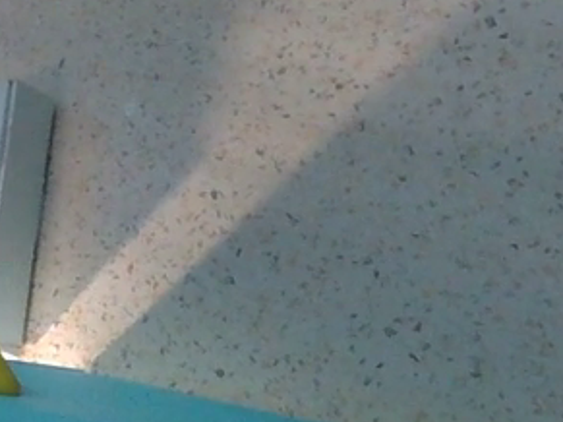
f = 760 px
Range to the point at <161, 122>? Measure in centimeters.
34.6 cm
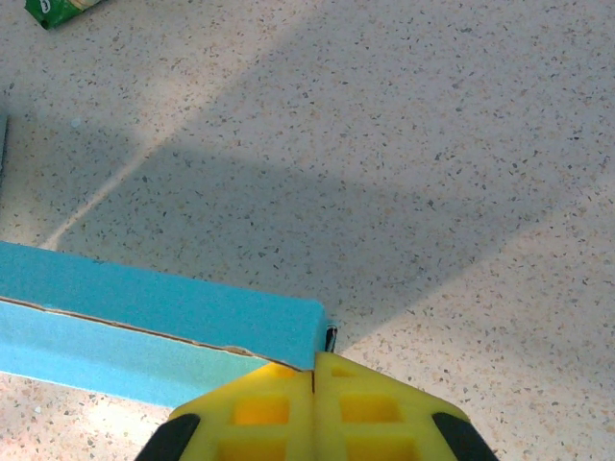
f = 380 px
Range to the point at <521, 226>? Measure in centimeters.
22.8 cm
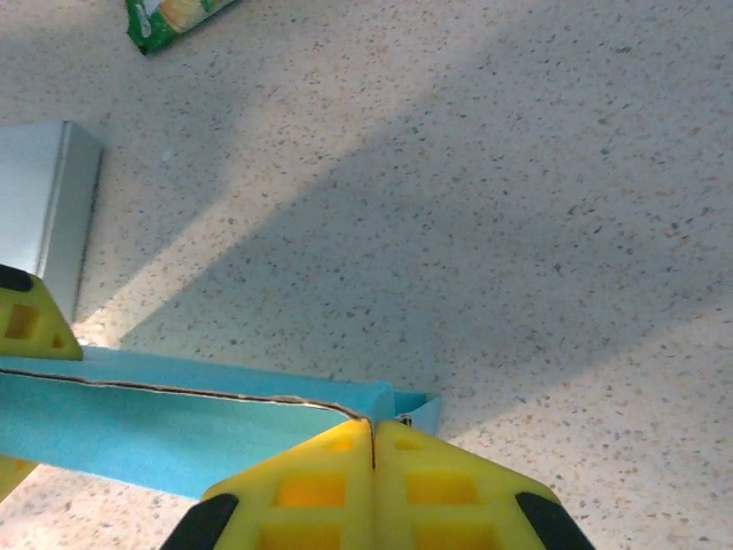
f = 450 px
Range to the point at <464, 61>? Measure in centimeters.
26.4 cm
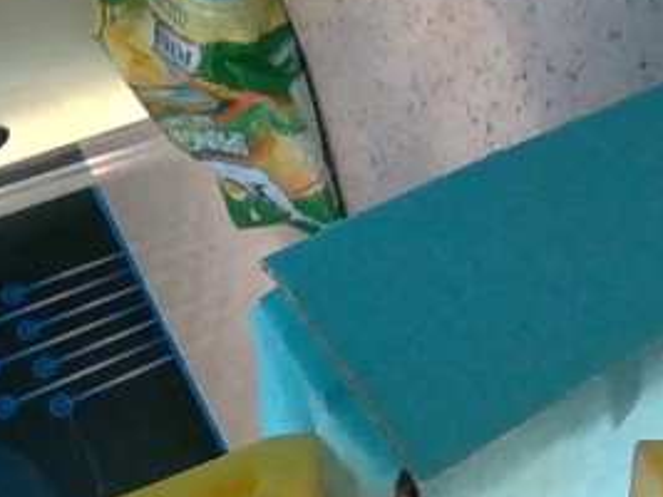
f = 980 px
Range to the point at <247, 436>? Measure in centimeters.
71.0 cm
